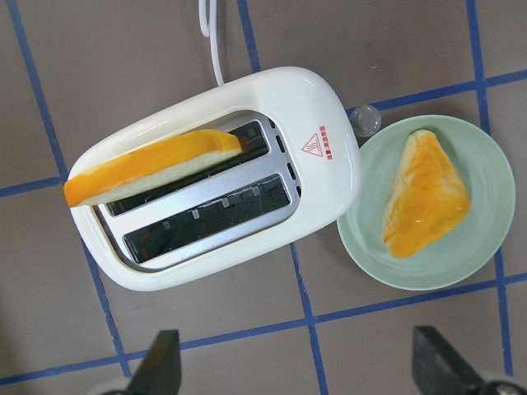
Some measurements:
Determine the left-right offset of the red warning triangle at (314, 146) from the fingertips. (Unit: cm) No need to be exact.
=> 2 centimetres right
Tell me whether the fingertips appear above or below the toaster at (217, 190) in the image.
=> below
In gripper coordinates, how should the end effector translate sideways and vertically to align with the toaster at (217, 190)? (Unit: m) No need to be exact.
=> 0.05 metres left / 0.05 metres up
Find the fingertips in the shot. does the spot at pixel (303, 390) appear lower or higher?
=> lower
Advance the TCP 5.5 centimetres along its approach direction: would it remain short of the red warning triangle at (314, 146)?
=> yes
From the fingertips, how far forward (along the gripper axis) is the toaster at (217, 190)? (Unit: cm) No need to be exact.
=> 13 centimetres
